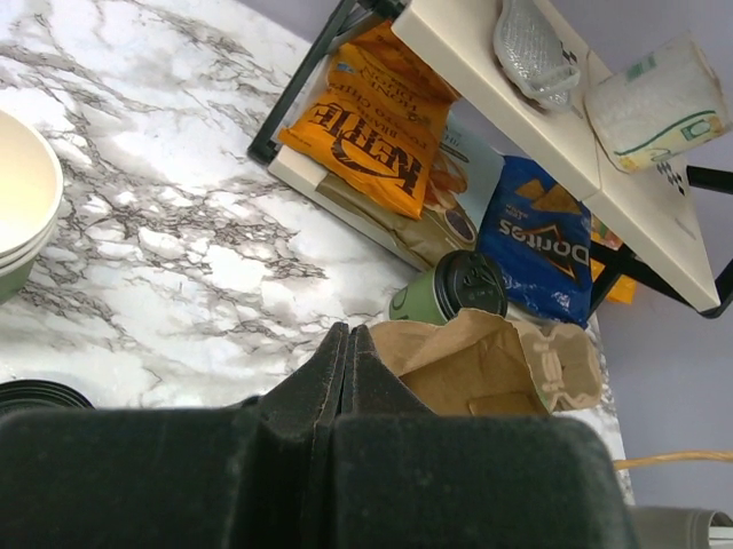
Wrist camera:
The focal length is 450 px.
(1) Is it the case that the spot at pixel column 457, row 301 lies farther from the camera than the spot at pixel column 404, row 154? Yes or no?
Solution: no
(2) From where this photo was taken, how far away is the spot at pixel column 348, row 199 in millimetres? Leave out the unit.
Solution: 483
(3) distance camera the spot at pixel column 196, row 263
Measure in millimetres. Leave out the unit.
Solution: 401
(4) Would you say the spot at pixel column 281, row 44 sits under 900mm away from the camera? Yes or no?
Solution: yes
